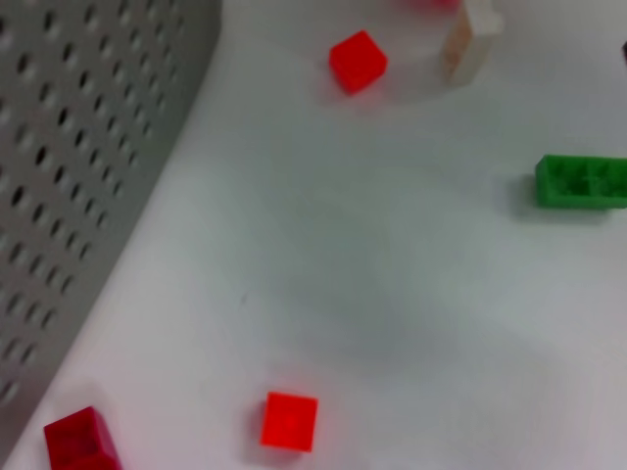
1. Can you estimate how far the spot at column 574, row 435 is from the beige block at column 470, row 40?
The distance from the beige block at column 470, row 40 to the spot at column 574, row 435 is 13.6 cm.
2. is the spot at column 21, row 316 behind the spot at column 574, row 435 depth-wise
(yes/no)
no
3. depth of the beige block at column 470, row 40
The beige block at column 470, row 40 sits 20.7 cm from the camera.
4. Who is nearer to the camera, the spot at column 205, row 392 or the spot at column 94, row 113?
In the comparison between the spot at column 205, row 392 and the spot at column 94, row 113, the closer to the camera is the spot at column 94, row 113.
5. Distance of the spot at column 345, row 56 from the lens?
From where the picture was taken, the spot at column 345, row 56 is about 22.3 cm away.
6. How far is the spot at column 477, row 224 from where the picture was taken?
The distance from the camera to the spot at column 477, row 224 comes out to 21.5 cm.
